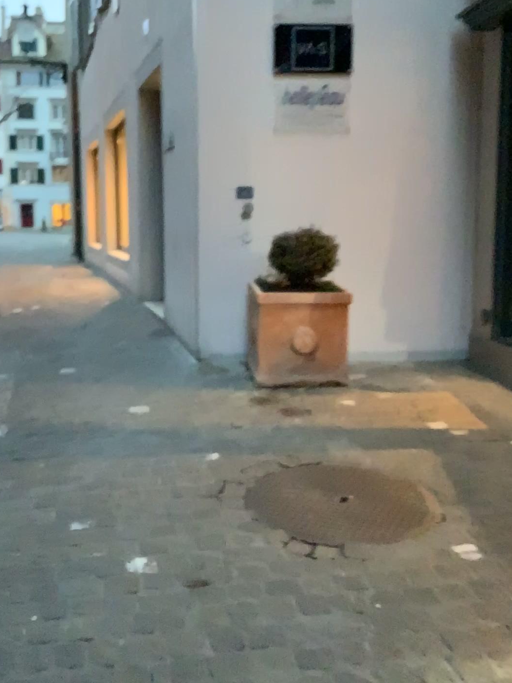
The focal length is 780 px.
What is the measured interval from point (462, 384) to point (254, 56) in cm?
241

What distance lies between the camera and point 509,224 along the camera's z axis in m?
4.65

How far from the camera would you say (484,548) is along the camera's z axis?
2.60 m

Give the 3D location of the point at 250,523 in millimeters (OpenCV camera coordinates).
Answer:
(-21, 644, 2804)

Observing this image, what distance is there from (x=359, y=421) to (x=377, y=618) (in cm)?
175

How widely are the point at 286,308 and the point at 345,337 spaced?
479 millimetres

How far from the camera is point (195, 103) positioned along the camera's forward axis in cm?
485

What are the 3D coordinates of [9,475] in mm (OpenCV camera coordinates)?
(-1015, 554, 3195)

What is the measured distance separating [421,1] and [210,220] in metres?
1.93

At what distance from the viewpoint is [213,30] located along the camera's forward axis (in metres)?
4.84

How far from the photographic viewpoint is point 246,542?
8.74 ft

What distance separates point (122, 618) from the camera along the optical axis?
220 cm

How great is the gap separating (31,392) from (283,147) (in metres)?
2.18

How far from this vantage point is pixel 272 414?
4.04 m

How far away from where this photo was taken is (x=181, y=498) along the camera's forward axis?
3.01 meters

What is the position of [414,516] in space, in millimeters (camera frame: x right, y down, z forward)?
(567, 624, 2860)

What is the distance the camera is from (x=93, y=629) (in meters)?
2.15
